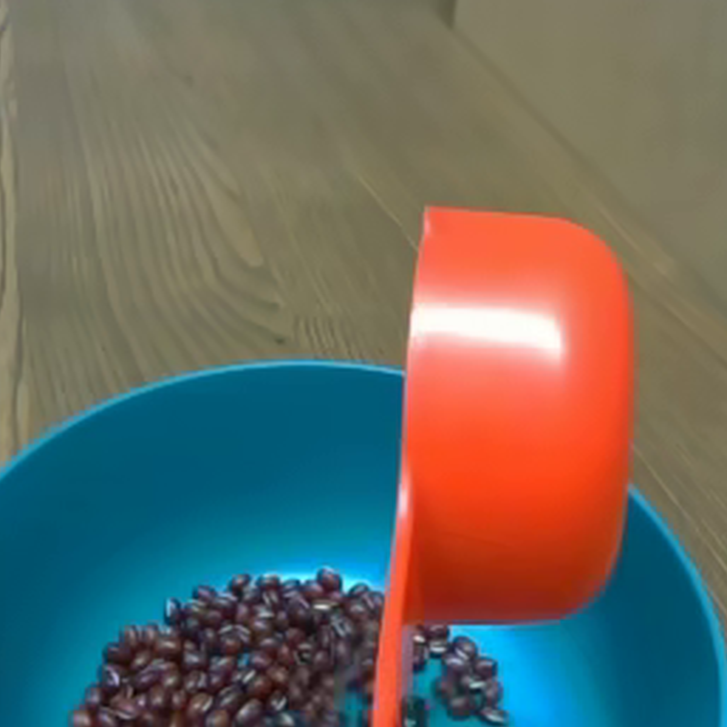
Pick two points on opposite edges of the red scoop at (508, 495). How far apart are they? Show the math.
Real size: about 2.9 cm
Edge pixels: (399, 485), (622, 507)
Size in pixels = sqrt((622 - 399)^2 + (507 - 485)^2) = 224 px
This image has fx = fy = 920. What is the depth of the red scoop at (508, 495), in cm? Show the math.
Depth = focal length * real size / size in pixels = 920 * 2.9 / 224 = 11.9 cm
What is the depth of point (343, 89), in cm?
69.0
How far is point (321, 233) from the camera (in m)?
0.521
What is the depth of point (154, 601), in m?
0.256
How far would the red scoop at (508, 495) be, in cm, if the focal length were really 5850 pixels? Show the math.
Depth = focal length * real size / size in pixels = 5850 * 2.9 / 224 = 75.7 cm
